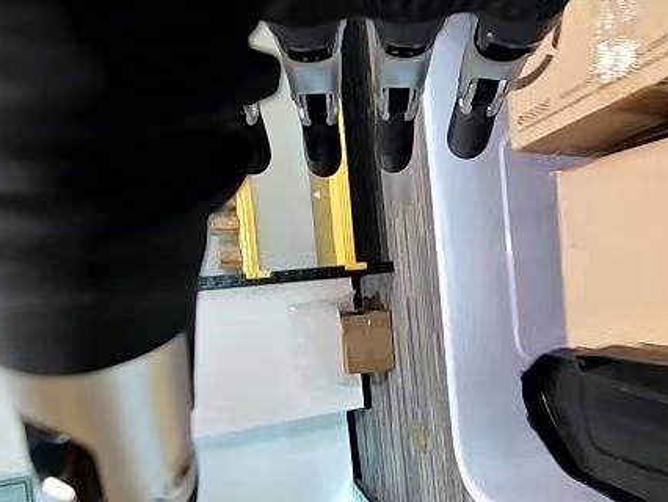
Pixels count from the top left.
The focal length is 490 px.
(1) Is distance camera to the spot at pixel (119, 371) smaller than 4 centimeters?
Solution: no
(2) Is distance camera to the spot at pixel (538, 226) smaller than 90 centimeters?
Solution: yes
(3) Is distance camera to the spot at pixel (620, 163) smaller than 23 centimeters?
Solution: no
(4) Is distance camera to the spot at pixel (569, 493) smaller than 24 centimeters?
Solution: no
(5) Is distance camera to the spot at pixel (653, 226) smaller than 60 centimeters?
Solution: yes
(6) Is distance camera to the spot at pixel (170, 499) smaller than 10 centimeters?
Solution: yes
